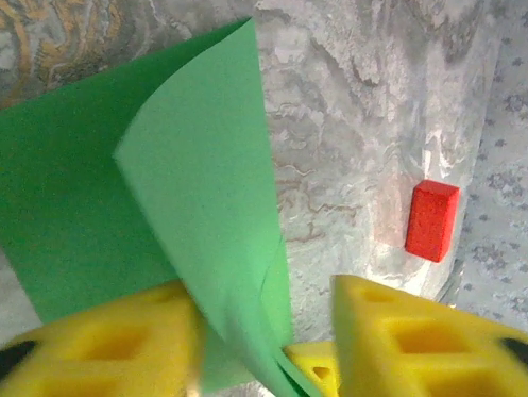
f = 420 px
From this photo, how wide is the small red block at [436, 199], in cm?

Width-wise, the small red block at [436, 199] comes in at 3.6 cm.

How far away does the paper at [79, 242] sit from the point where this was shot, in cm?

From the viewpoint of this photo, the paper at [79, 242] is 10.0 cm away.

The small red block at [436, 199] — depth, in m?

From the viewpoint of this photo, the small red block at [436, 199] is 0.337 m away.

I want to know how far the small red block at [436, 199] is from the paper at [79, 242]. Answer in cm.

A straight line from the small red block at [436, 199] to the paper at [79, 242] would be 30.3 cm long.

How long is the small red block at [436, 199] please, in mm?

Judging from the image, the small red block at [436, 199] is about 63 mm long.

